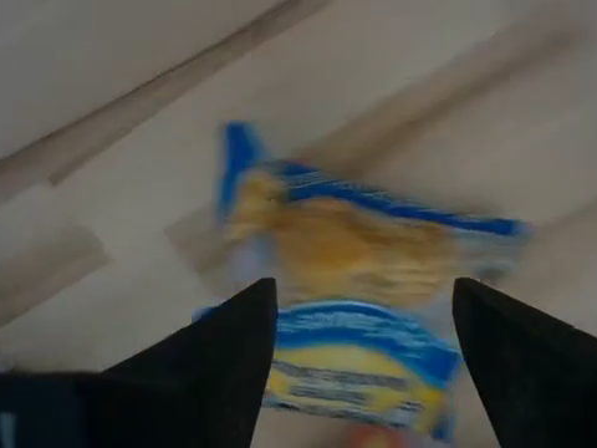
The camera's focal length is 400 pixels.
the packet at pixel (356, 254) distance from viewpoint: 155 millimetres
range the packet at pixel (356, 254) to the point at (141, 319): 129 millimetres
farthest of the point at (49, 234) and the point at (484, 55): the point at (49, 234)
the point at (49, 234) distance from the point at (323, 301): 140 millimetres
